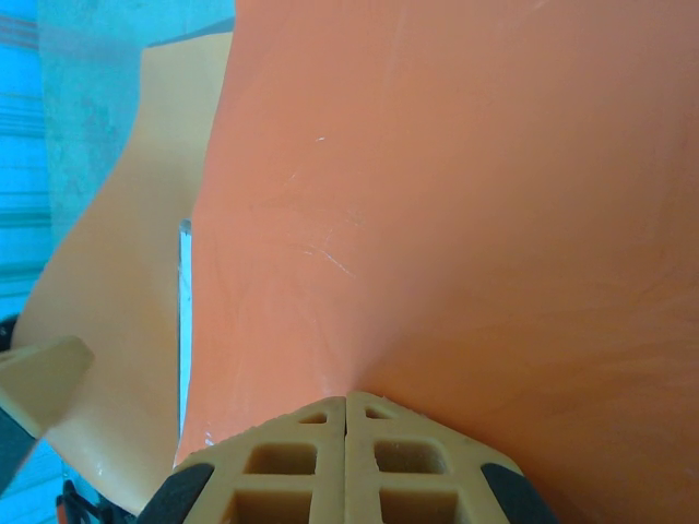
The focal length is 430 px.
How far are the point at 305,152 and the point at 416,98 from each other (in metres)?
0.030

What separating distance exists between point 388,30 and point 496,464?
75 millimetres

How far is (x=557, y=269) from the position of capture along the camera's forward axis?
63 mm

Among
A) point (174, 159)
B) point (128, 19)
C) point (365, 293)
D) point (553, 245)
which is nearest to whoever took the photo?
point (553, 245)

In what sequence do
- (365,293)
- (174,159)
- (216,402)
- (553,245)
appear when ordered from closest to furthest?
1. (553,245)
2. (365,293)
3. (216,402)
4. (174,159)

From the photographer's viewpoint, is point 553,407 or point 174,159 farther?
point 174,159

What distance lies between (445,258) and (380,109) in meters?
0.031

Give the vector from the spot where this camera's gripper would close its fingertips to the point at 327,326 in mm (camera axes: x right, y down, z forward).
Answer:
(-5, -19, 1)

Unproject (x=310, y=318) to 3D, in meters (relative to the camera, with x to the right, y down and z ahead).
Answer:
(-0.008, 0.013, 0.098)

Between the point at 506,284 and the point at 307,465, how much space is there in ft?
0.148

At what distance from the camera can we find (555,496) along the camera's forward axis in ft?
0.224

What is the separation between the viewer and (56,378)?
18.9 cm

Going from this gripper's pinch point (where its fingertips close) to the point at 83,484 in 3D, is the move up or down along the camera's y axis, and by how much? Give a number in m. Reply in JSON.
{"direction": "down", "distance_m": 0.263}

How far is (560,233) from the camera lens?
0.202 feet

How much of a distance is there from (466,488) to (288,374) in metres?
0.057

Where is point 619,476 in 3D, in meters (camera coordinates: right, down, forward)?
(0.039, 0.031, 0.061)

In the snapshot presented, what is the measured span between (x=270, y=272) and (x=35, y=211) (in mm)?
599

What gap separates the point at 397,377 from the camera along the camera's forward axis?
0.084m

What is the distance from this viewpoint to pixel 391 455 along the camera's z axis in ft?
0.239

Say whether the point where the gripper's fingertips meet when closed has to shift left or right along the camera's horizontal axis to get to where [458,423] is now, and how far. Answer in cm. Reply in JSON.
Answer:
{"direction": "right", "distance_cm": 1.9}

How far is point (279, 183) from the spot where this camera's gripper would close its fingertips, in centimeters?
5.5

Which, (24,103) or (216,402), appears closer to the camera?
(216,402)

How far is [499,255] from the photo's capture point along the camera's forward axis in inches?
2.69

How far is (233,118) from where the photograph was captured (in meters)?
0.114

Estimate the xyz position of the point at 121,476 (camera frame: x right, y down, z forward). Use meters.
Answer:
(-0.102, 0.098, 0.193)

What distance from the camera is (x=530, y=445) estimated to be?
0.069 m

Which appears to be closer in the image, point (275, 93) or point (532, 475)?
point (532, 475)
